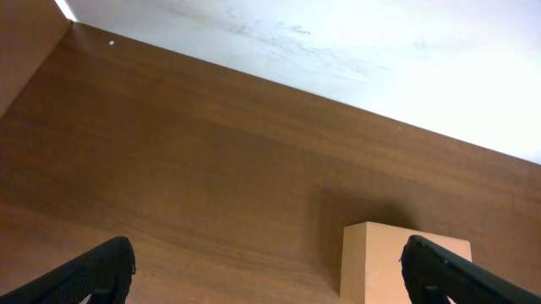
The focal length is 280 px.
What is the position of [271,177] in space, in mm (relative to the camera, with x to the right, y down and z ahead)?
(-2, 53, 585)

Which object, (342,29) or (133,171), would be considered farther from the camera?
(133,171)

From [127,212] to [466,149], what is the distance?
31.27 inches

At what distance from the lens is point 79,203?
510 millimetres

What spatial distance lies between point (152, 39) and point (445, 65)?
638 mm

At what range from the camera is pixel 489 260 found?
58.7 cm

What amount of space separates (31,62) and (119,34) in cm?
19.1

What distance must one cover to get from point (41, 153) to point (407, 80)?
75.1 centimetres

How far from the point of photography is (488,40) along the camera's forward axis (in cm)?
44.6

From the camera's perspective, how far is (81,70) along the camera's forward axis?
61.5 centimetres

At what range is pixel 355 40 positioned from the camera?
1.688 feet

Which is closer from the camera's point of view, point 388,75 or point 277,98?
point 388,75

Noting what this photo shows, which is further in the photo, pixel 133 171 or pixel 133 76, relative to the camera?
pixel 133 76

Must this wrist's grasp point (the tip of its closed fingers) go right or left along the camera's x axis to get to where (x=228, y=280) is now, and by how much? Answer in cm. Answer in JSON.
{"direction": "left", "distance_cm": 7.9}

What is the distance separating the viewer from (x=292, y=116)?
65.0 centimetres

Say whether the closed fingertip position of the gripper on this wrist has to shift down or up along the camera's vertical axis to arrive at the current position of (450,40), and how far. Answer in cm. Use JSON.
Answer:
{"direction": "up", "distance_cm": 22.5}

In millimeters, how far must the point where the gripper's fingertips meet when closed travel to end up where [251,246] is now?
456

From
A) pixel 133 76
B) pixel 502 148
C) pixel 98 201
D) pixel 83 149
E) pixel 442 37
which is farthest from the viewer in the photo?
pixel 502 148

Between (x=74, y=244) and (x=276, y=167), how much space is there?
400 mm

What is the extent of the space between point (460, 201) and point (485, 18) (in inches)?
15.76

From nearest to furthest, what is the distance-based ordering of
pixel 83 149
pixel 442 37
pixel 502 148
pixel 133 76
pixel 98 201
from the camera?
pixel 442 37
pixel 98 201
pixel 83 149
pixel 133 76
pixel 502 148

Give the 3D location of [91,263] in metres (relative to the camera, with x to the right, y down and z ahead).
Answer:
(-0.049, 0.030, 0.074)

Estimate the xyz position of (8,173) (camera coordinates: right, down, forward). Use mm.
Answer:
(-496, 39, 511)

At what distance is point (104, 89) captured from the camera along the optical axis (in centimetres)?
60.6

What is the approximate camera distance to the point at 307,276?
52.0 cm

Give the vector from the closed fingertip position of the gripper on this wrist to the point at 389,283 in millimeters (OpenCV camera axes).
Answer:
(189, 177, 344)

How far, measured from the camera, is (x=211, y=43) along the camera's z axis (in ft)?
2.02
